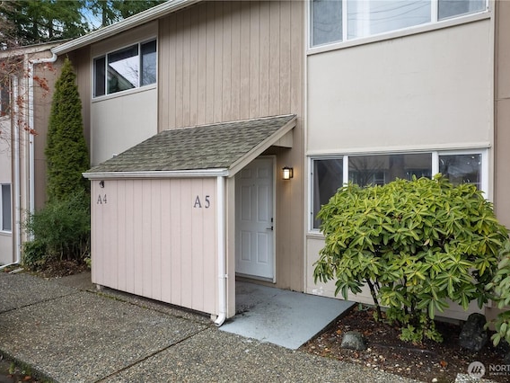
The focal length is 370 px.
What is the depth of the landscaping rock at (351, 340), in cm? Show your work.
Endpoints: (340, 344), (365, 344)
Actual span ≈ 28.6 cm
Span in the image = 365 - 340 = 25 px
Distance from the camera = focal length × actual span / span in the image = 370 × 28.6 / 25 = 423.3 cm
